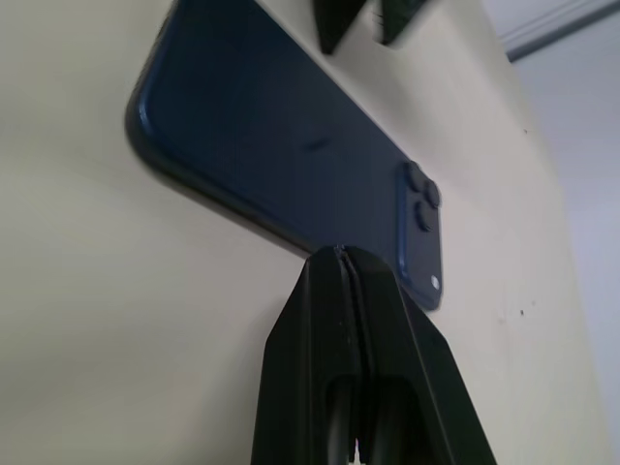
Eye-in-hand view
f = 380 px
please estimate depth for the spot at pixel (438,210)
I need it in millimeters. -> 204 mm.
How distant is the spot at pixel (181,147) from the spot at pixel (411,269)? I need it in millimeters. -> 112 mm.
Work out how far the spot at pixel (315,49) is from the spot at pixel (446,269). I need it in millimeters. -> 132 mm.
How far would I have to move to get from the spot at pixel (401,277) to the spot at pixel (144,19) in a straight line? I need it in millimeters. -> 128 mm.
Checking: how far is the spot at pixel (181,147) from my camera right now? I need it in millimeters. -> 91 mm.
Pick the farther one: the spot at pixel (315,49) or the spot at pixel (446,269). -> The spot at pixel (446,269).
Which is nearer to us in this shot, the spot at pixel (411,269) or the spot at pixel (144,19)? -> The spot at pixel (144,19).
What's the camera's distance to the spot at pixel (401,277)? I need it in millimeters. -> 162 mm.
